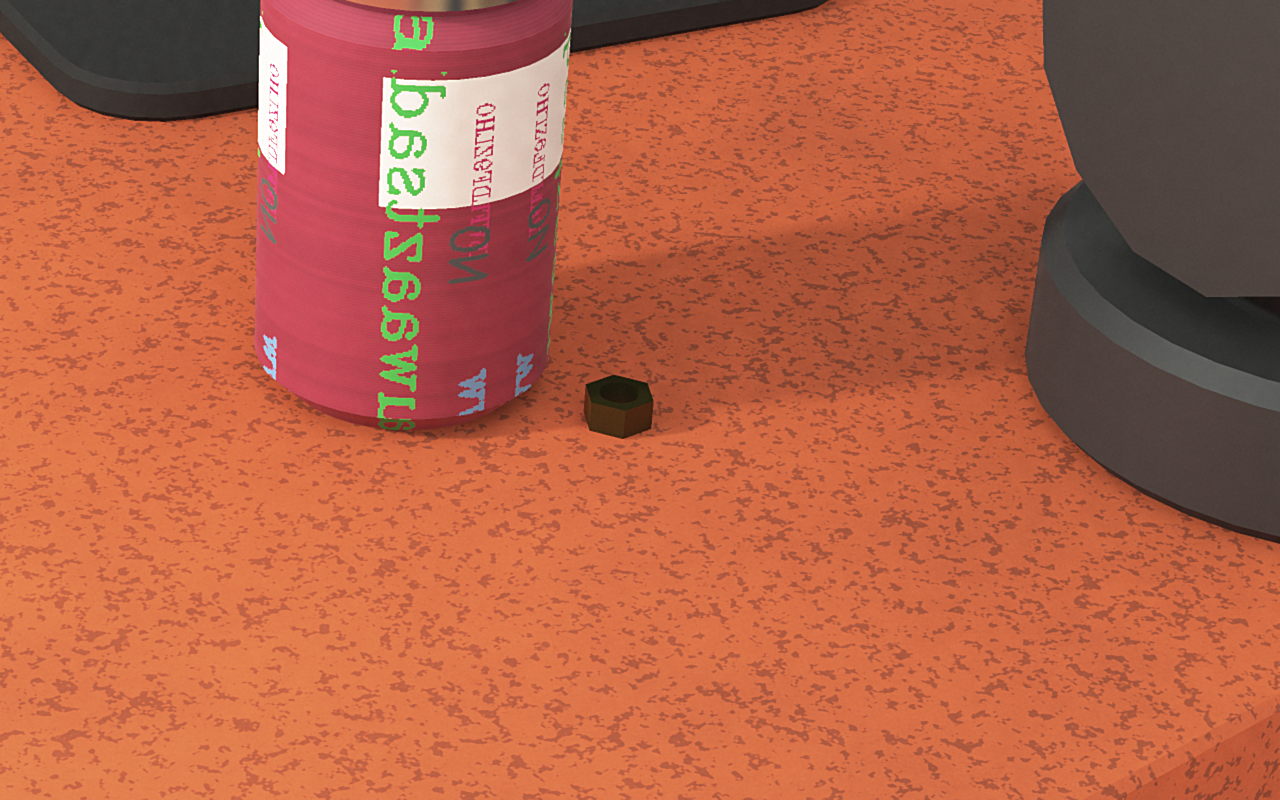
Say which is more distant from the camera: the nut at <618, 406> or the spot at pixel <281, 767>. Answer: the nut at <618, 406>
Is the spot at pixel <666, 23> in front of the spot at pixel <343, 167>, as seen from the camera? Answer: no
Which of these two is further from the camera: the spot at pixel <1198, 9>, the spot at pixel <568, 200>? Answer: the spot at pixel <568, 200>
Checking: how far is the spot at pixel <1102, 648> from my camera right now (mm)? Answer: 635 millimetres
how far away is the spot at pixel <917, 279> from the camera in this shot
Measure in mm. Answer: 759 millimetres
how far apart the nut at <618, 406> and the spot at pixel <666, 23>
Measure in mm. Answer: 199 millimetres
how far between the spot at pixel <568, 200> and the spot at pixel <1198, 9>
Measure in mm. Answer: 182 millimetres
